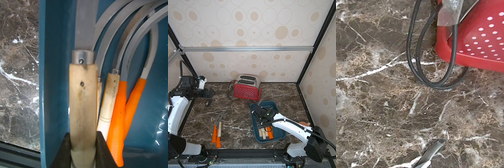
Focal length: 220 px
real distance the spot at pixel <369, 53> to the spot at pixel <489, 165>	11.1 inches
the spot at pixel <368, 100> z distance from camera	14.6 inches
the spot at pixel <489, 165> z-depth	15.1 inches
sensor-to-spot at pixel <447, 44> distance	15.2 inches
